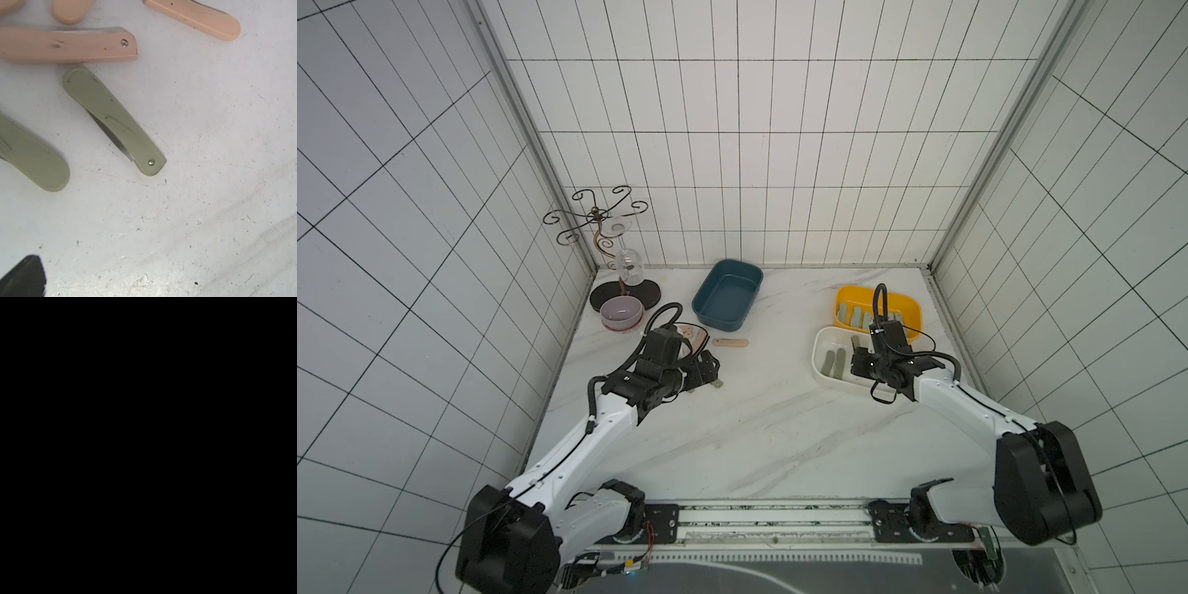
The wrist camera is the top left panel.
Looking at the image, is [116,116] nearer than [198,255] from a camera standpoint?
Yes

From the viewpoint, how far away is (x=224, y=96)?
25.2 cm

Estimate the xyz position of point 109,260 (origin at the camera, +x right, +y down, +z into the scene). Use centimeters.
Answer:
(-2.8, 7.8, 21.5)

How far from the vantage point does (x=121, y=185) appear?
0.708ft

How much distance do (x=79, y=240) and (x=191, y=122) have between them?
12.7 cm

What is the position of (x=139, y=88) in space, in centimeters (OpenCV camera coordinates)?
(-0.6, -4.7, 21.7)

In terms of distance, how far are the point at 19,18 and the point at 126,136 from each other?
0.349 ft

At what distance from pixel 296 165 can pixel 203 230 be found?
13.6 centimetres

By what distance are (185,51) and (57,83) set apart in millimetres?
114

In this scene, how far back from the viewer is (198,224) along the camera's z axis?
24.5cm

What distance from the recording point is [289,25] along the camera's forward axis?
286 mm

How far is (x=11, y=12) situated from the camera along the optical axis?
178 mm

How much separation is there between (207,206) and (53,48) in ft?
0.583

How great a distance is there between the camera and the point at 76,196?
0.203 m

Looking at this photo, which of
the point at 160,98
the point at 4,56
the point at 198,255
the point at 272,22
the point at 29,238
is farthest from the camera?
the point at 272,22

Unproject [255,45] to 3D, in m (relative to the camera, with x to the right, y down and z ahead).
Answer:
(0.114, -0.102, 0.266)

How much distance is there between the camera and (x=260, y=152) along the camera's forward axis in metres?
0.273

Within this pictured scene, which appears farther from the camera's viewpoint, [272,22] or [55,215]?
[272,22]

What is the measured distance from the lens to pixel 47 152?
0.601ft

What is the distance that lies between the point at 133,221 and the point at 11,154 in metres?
0.101

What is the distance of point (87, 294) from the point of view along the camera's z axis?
8.26 inches

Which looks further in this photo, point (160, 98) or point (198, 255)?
point (198, 255)

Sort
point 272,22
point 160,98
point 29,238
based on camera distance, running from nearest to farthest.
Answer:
point 29,238, point 160,98, point 272,22
